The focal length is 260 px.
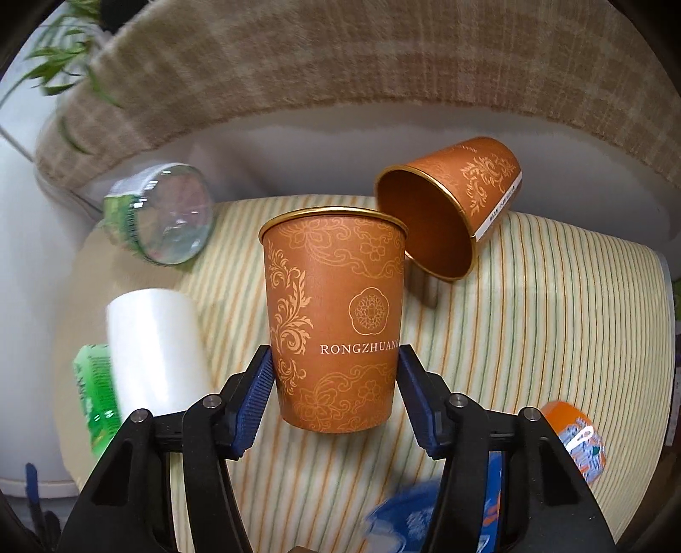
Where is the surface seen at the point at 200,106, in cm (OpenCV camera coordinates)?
(-11.1, -14.5, 15.8)

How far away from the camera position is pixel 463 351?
0.472 feet

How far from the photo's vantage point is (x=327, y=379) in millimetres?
90

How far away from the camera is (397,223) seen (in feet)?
0.322

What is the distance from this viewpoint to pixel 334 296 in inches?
3.57

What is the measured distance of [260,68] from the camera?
0.126 meters

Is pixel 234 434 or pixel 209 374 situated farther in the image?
pixel 209 374

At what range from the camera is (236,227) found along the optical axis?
210 millimetres

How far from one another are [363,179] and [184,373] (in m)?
0.212

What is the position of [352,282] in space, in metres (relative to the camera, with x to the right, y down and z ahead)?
(0.006, 0.000, 0.091)

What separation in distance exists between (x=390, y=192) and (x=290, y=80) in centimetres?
10.4

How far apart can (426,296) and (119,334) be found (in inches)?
7.67

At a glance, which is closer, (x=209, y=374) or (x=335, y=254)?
(x=335, y=254)

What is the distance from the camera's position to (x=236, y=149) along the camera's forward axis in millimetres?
209

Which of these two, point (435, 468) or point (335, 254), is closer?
point (335, 254)

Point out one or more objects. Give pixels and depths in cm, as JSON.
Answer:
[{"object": "orange paper cup", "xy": [336, 323], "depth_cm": 9.0}]

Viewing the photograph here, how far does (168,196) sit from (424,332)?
0.666ft

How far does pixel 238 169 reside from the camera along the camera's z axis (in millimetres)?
235
